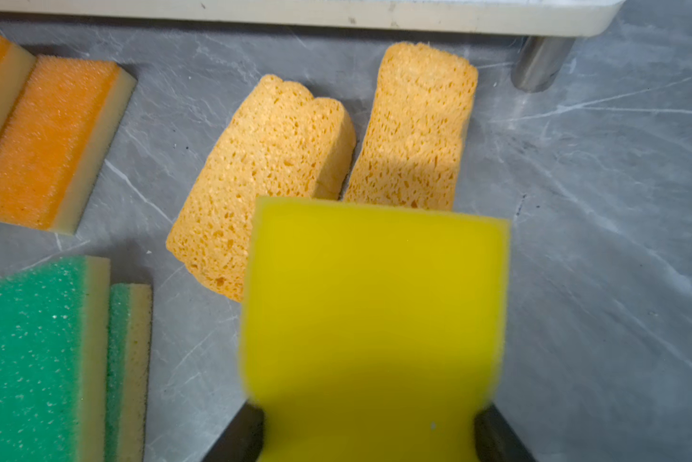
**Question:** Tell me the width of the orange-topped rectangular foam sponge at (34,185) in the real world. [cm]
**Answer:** Roughly 6.9cm.

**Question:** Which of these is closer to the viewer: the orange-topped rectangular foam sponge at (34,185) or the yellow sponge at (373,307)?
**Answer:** The yellow sponge is the nearer one.

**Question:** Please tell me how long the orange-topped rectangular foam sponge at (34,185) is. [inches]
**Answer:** Probably 4.4in.

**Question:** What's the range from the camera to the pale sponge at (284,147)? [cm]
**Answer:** Maybe 17.2cm.

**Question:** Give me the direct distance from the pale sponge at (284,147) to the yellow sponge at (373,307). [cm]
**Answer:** roughly 11.5cm

